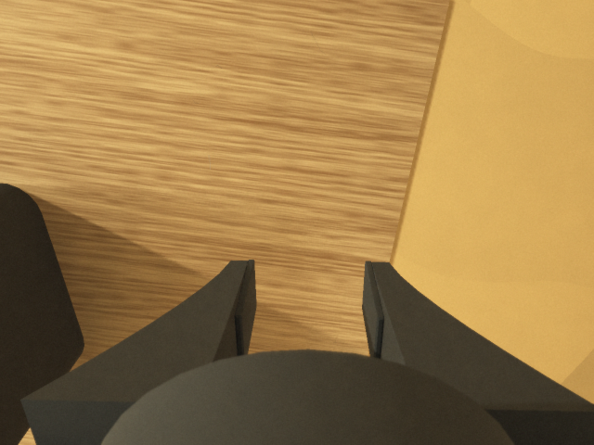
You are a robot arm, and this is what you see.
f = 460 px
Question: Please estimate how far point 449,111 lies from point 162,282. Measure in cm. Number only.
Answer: 15.0

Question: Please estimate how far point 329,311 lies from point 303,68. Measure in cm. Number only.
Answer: 11.4

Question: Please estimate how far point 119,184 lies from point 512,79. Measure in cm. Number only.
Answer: 16.7

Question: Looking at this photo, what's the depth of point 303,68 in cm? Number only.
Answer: 17.8

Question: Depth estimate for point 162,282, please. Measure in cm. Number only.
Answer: 22.1

